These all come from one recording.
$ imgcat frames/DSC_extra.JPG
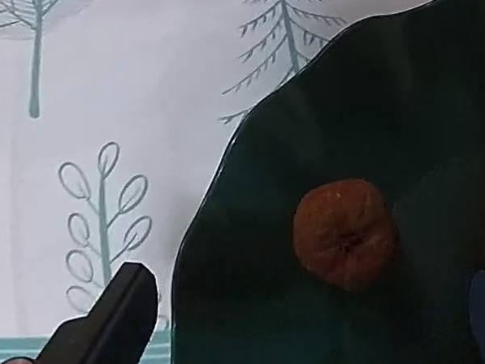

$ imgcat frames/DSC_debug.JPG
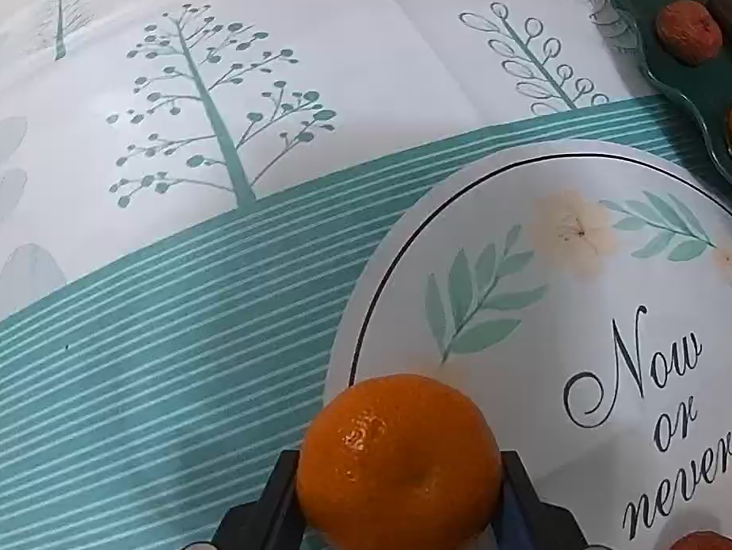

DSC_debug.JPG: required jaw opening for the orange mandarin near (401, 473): 43 millimetres
